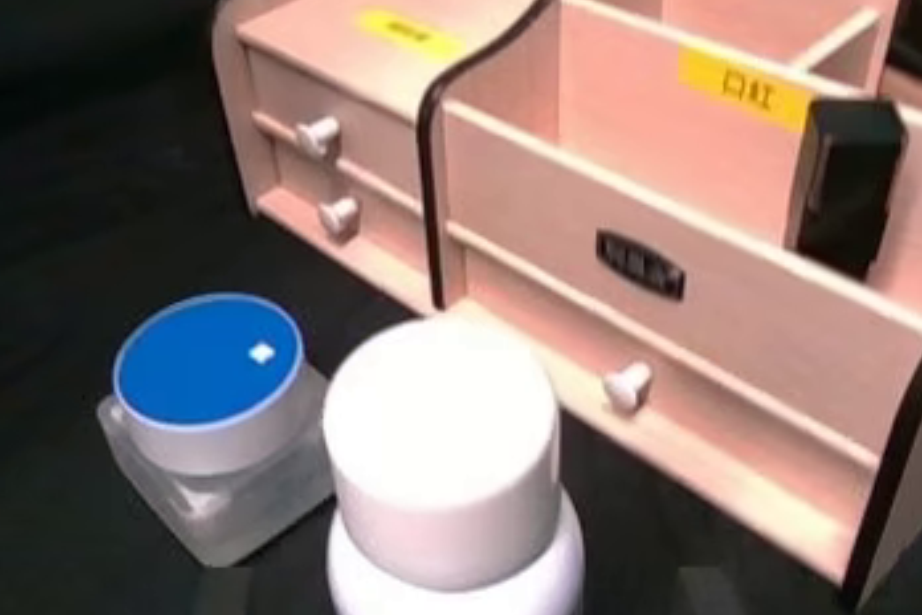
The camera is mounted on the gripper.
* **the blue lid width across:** 2.1 inches
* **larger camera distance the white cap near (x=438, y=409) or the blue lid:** the blue lid
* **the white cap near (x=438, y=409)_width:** 1.3 inches
